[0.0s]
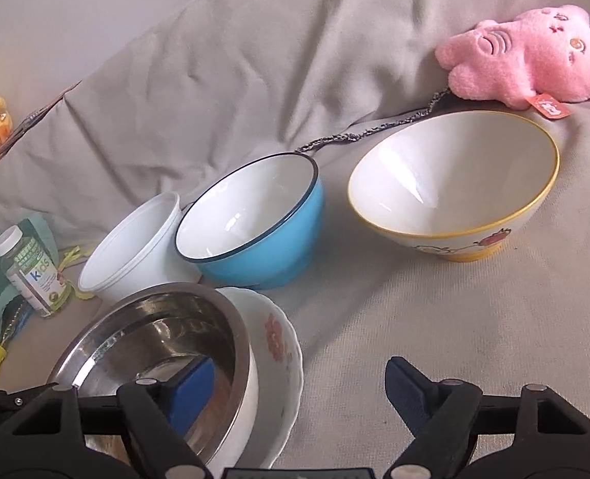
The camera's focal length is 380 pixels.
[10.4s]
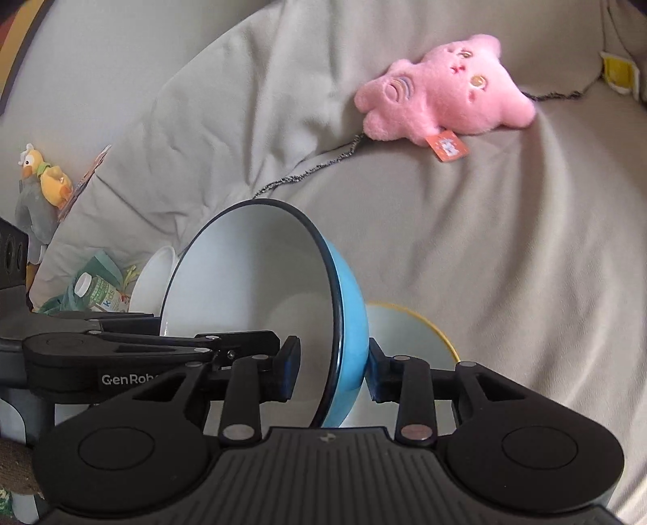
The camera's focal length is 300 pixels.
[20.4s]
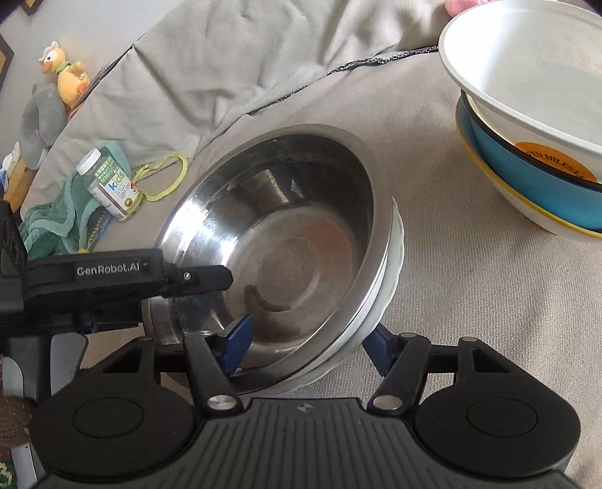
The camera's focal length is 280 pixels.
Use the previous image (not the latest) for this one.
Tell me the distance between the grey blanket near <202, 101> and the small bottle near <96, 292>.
Around 18.9 in.
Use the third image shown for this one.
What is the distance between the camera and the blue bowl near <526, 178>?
Roughly 3.6 in.
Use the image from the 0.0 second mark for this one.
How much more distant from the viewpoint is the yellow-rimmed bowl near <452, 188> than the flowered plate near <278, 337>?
2.1 in more distance.
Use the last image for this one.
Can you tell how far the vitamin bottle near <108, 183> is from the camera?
The vitamin bottle near <108, 183> sits about 16.8 in away.
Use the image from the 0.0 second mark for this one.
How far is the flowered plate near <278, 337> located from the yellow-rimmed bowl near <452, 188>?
Straight line: 7.2 in.
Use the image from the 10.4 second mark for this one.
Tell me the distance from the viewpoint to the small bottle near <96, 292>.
Estimated at 21.4 in.
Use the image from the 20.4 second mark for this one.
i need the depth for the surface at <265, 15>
Approximately 13.5 in.
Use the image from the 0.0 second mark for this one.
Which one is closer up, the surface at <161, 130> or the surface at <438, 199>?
The surface at <438, 199> sits closer.
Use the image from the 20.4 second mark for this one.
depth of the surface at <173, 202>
I'd estimate 17.4 in.
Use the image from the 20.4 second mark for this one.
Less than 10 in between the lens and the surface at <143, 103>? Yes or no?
no
